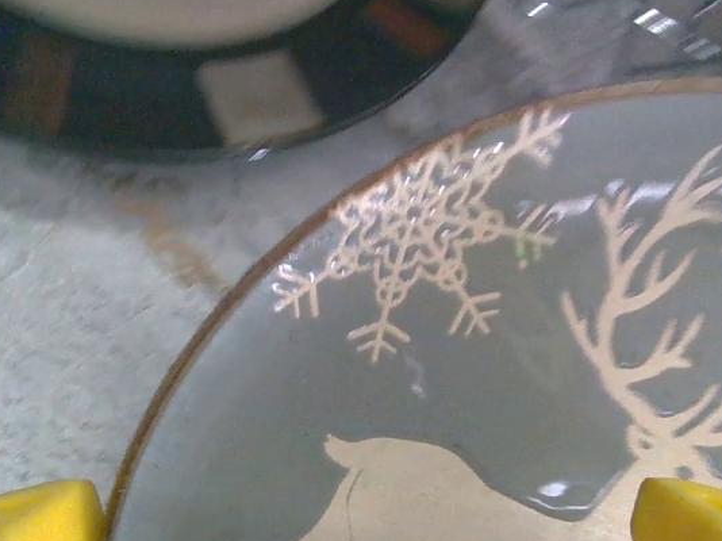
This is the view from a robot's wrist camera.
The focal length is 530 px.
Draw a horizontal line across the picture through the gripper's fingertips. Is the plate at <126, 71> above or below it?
Above

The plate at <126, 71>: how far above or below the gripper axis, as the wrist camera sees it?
6.9 cm up

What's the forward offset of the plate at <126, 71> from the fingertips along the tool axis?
Approx. 7.4 cm

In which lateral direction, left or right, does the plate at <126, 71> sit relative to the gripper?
Left

